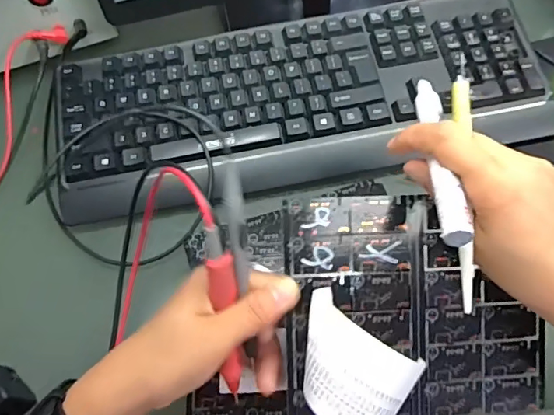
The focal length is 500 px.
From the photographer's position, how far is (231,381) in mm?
317

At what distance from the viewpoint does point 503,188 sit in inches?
10.23

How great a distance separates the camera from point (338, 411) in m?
0.28

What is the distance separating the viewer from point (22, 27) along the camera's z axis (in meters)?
0.46

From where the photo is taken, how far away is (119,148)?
0.42 m

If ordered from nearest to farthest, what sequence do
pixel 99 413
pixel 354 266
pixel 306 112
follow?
pixel 99 413
pixel 354 266
pixel 306 112

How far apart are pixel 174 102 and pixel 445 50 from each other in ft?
0.82

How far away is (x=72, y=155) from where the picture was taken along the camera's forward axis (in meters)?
0.42

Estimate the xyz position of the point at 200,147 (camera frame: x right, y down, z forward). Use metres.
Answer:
(-0.065, -0.051, 0.421)

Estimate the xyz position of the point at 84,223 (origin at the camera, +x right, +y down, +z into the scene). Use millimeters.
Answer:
(-164, 14, 420)

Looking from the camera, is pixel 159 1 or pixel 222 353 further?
pixel 159 1

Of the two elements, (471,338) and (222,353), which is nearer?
(222,353)

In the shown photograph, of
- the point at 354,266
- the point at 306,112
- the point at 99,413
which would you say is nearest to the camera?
the point at 99,413

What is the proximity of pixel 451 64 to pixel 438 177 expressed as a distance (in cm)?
21.4

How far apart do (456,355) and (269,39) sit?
313 millimetres

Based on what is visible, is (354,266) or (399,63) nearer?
(354,266)

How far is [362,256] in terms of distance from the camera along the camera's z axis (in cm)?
30.6

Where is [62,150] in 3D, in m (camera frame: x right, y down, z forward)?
(-0.181, -0.048, 0.418)

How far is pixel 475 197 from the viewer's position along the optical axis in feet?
0.88

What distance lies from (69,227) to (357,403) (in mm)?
277

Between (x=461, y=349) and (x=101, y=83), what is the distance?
1.202 ft

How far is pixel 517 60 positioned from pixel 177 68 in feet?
1.00

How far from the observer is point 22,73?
19.42 inches
